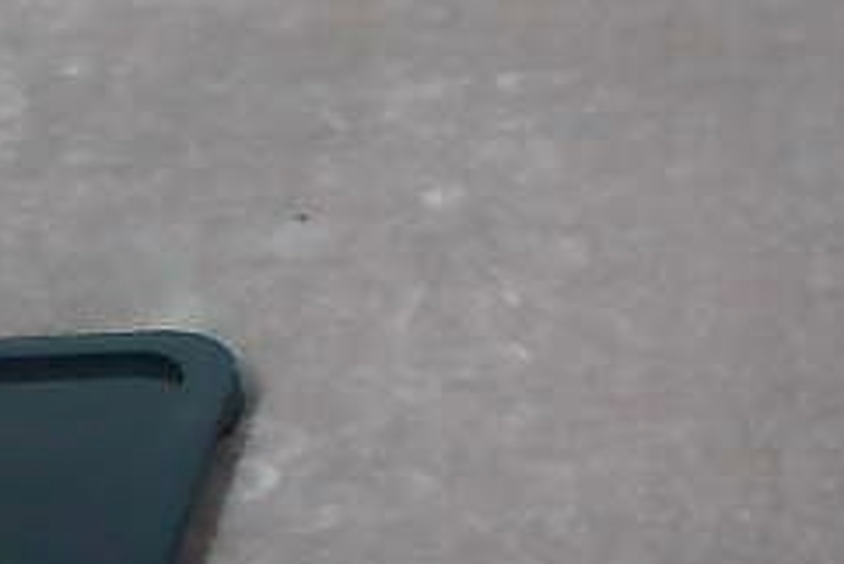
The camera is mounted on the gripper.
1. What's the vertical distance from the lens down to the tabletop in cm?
20.8
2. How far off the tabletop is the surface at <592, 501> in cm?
0.0
